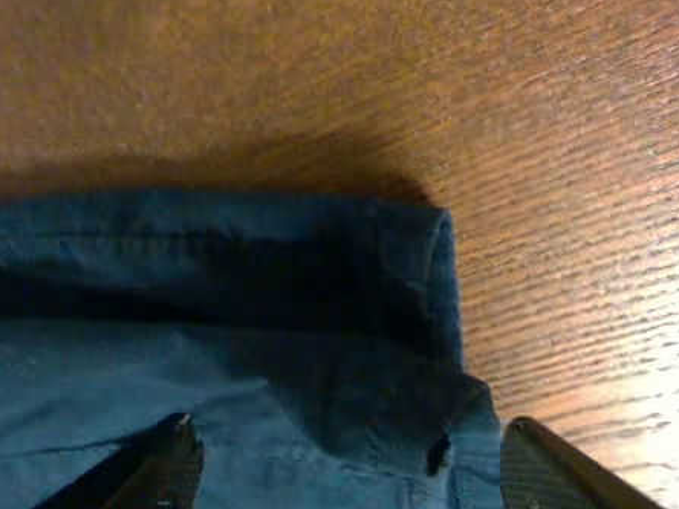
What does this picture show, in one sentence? It shows a close view of a gripper's dark fingertips at a folded dark blue cloth lying on a wooden surface.
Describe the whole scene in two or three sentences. A piece of dark blue fabric with stitched seams lies folded on a brown wooden surface with visible grain. Bright light reflects off the wood at the right side. Two dark gripper fingers reach in from the bottom edge, over or beside the fabric.
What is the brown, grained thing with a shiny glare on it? A wooden surface, such as a tabletop
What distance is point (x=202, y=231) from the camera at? Approx. 0.116 m.
